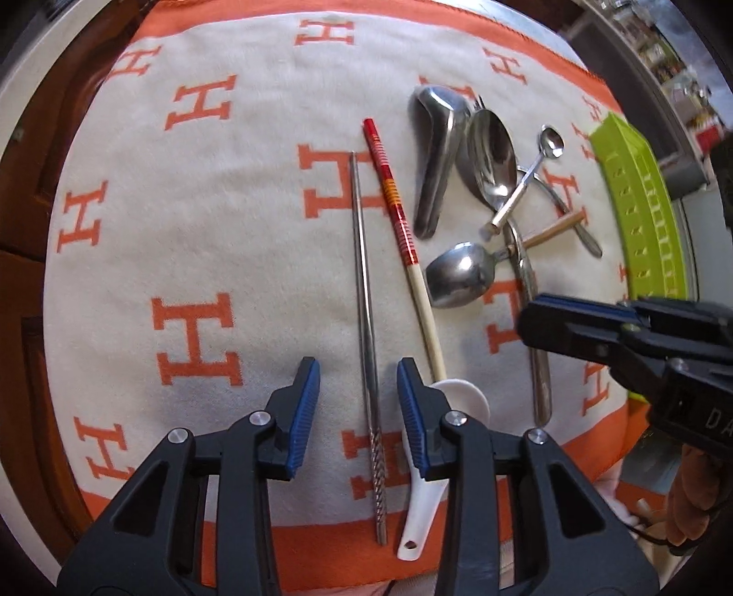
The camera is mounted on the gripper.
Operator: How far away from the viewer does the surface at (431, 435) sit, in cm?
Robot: 7.2 centimeters
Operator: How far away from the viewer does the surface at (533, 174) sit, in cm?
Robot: 15.7 centimeters
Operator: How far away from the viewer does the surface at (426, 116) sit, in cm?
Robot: 15.4 centimeters
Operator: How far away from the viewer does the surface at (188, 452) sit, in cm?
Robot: 5.7 centimeters
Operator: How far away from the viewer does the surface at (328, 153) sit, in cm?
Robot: 13.9 centimeters
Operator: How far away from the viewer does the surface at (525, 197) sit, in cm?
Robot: 15.8 centimeters
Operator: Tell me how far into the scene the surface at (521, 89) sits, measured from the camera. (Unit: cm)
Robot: 18.0 centimeters
